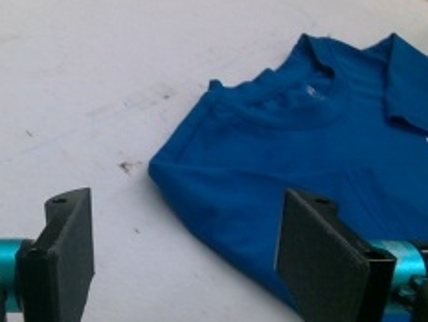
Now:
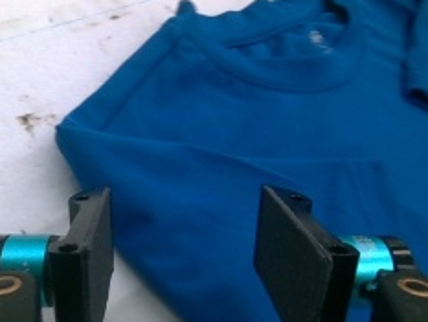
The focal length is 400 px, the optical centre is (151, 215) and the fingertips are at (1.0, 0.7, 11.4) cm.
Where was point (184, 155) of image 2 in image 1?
[232, 174]
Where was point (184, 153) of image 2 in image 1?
[231, 173]
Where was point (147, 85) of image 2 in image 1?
[197, 136]
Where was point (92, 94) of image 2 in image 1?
[163, 146]
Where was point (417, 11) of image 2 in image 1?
[389, 61]
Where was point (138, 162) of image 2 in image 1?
[202, 182]
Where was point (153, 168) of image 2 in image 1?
[212, 185]
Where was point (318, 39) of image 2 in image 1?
[312, 92]
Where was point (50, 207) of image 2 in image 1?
[149, 215]
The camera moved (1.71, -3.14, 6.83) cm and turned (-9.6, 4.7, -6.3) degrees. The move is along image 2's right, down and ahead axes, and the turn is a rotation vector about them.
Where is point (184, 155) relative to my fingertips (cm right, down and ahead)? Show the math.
Match in image 1: (232, 174)
Lens distortion: small
Without the rotation = (232, 174) rotated by (9.6, -4.7, 6.3) degrees = (208, 113)
Parallax in y = 113 - 155 = -42 px
Pixels from centre = 113 - 215 = -102 px
Depth = (focal length × move down - pixels from centre × move ahead) / parallax = (400 × (-3.14) - (-102) × 6.83) / (-42) = (-1256 - (-696.66)) / (-42) = -559.34 / (-42) = 13.3 cm
Right of the camera = (x - centre x) × depth / focal length = (184 - 151) × 13.3 / 400 = 1.1 cm
Down from the camera = (y - centre y) × depth / focal length = (155 - 215) × 13.3 / 400 = -2.0 cm
Offset = (right, down, depth) - fingertips = (1.1, -2.0, 13.3) - (1.0, 0.7, 11.4) = (0.1, -2.7, 1.9) cm
Between the fingers? no
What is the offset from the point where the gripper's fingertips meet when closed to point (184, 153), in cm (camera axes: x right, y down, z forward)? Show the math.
Match in image 1: (231, 173)
Lens distortion: small
Without the rotation = (231, 173) rotated by (9.6, -4.7, 6.3) degrees = (207, 112)
Parallax in y = 112 - 153 = -41 px
Pixels from centre = 112 - 215 = -103 px
Depth = (focal length × move down - pixels from centre × move ahead) / parallax = (400 × (-3.14) - (-103) × 6.83) / (-41) = (-1256 - (-703.49)) / (-41) = -552.51 / (-41) = 13.5 cm
Right of the camera = (x - centre x) × depth / focal length = (184 - 151) × 13.5 / 400 = 1.1 cm
Down from the camera = (y - centre y) × depth / focal length = (153 - 215) × 13.5 / 400 = -2.1 cm
Offset = (right, down, depth) - fingertips = (1.1, -2.1, 13.5) - (1.0, 0.7, 11.4) = (0.1, -2.8, 2.1) cm
Between the fingers? no
